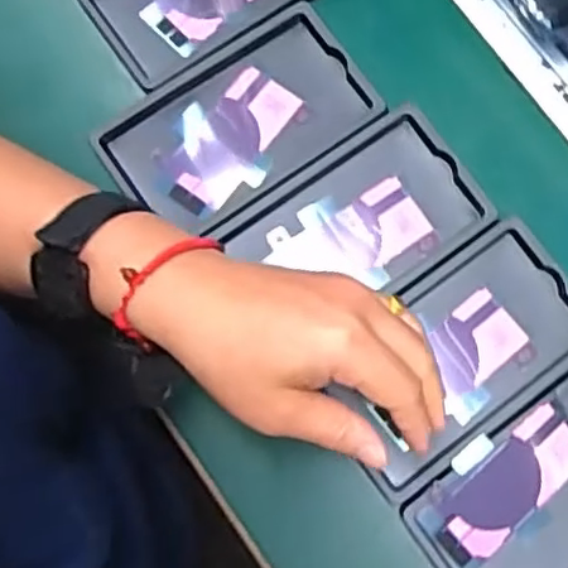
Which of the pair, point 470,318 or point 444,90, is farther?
point 444,90

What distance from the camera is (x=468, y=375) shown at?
1.469ft

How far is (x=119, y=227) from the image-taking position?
37.0 centimetres

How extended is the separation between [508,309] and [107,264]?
23.1 cm

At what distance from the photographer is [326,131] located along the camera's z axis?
0.482 meters

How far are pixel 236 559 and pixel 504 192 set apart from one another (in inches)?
13.34

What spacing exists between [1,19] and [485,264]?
34.8 centimetres

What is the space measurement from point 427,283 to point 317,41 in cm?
17.1

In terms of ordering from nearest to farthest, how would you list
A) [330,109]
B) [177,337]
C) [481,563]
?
[177,337] < [481,563] < [330,109]

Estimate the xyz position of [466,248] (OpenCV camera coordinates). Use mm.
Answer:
(108, -21, 454)

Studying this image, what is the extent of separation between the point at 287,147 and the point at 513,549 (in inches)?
10.66

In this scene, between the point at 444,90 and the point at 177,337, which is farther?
the point at 444,90

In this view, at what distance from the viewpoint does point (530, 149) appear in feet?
1.594

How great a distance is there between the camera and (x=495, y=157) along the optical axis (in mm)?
492

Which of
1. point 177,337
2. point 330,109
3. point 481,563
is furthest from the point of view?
point 330,109

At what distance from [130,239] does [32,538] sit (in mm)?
129

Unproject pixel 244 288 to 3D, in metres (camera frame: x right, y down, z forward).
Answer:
(-0.016, 0.001, 0.346)

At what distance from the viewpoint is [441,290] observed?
456mm

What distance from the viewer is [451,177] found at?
1.528ft

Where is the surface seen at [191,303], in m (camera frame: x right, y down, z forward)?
(-0.037, 0.008, 0.343)

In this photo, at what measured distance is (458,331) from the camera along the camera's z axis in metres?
0.455

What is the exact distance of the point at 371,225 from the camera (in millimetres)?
473
